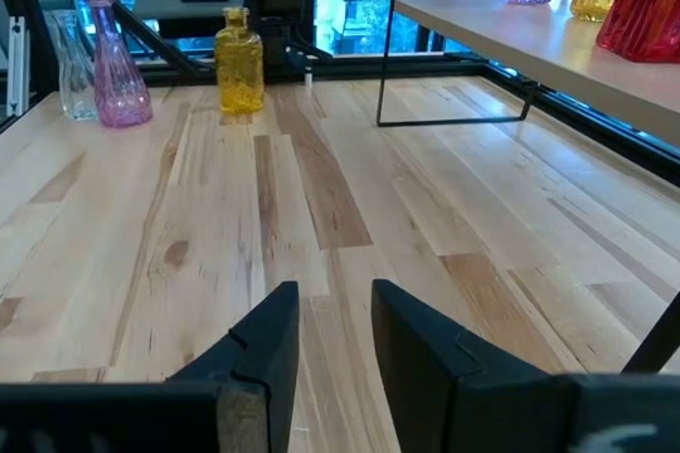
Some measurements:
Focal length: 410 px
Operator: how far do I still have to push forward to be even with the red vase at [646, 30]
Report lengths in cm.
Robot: 14.0 centimetres
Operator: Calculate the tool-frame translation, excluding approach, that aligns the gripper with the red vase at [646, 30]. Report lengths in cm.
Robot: right 17.2 centimetres and up 7.8 centimetres
